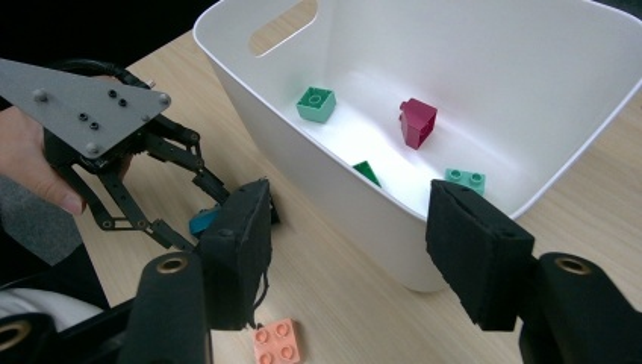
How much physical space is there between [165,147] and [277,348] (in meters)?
0.177

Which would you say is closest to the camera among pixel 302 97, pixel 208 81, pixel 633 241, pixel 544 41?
pixel 544 41

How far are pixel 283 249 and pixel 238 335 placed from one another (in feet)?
0.261

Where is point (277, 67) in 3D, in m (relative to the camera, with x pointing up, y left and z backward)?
(0.115, 0.043, -0.332)

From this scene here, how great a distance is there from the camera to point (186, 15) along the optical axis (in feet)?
2.324

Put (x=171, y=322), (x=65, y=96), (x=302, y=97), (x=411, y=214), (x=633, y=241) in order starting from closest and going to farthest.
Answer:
1. (x=171, y=322)
2. (x=411, y=214)
3. (x=65, y=96)
4. (x=633, y=241)
5. (x=302, y=97)

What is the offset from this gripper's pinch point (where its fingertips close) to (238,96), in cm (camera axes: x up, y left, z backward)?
(6.8, 6.7, -12.3)

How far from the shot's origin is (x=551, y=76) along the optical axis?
0.235 metres

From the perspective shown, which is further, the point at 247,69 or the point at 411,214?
the point at 247,69

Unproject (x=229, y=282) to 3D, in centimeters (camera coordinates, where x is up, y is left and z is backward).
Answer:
(-2.2, 2.0, -7.3)

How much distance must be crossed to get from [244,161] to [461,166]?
0.728 ft

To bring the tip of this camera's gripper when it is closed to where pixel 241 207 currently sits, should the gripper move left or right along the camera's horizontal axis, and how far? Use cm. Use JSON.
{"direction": "left", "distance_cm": 2.9}

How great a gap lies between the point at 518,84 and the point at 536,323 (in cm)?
24.8

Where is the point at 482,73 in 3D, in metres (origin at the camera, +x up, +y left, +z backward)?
(0.093, -0.139, -0.281)

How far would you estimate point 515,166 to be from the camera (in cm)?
29.8

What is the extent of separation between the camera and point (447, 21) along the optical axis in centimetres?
27.8

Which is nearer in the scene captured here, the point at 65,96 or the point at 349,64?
the point at 65,96

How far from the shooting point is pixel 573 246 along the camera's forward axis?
10.49 inches

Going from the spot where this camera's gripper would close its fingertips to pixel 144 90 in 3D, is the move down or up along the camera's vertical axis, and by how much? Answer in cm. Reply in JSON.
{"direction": "up", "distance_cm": 6.3}

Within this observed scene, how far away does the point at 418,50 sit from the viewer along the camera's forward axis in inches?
12.62

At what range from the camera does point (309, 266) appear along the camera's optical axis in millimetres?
289

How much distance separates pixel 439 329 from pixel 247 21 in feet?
0.968

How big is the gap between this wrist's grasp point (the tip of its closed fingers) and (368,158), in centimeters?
22.7

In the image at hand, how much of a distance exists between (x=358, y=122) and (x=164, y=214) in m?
0.226

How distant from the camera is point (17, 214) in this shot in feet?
3.733

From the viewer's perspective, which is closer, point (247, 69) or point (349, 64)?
point (247, 69)

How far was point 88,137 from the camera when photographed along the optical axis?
0.612ft
